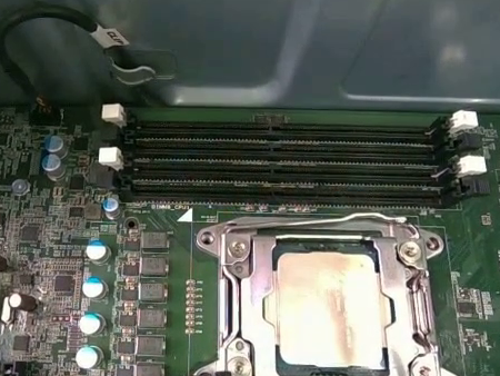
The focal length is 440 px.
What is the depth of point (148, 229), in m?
0.186
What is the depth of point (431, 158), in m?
0.188
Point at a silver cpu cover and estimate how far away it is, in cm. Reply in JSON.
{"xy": [325, 298], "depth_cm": 17.0}
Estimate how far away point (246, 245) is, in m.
0.178
